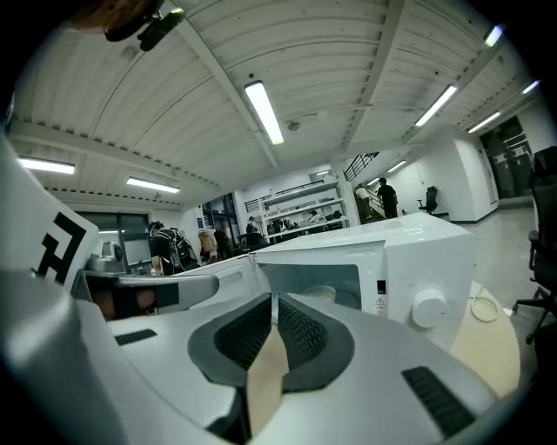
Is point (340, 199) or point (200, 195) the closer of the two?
point (340, 199)

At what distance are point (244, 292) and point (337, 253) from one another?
29.3 centimetres

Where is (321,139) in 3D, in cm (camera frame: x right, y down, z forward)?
(100.9, -193.9, 254.0)

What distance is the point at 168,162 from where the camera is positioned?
2.014 metres

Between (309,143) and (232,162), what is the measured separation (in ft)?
5.922

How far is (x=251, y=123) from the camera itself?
1630 millimetres

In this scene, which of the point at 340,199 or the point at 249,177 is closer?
the point at 340,199

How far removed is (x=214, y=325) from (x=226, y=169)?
3490 millimetres

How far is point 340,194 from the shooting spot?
2951mm

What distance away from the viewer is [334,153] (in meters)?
2.945

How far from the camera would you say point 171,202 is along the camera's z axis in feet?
11.977

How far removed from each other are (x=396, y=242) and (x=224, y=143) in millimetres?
2712

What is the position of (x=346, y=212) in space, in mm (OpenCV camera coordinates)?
(1681, -324, 2909)

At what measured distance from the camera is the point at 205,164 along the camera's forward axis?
2534mm

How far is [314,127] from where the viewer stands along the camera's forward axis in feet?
6.970

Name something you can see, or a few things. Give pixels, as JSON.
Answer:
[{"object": "low pale curve", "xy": [327, 296]}, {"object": "round white knob", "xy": [428, 307]}]

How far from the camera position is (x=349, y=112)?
1.762 m

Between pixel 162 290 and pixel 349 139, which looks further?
pixel 349 139
